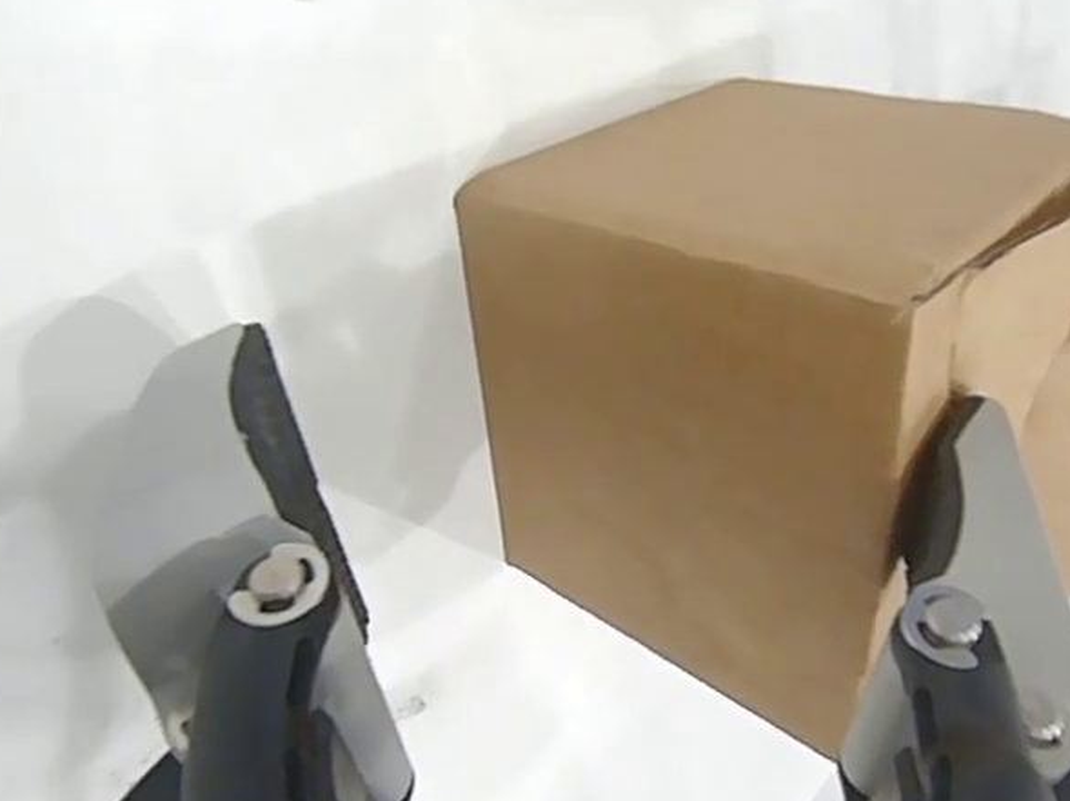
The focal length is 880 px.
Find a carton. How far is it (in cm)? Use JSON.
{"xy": [718, 409], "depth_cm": 12.3}
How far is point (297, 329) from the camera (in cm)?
12.9
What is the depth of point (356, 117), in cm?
12.5
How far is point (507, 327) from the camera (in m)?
0.147
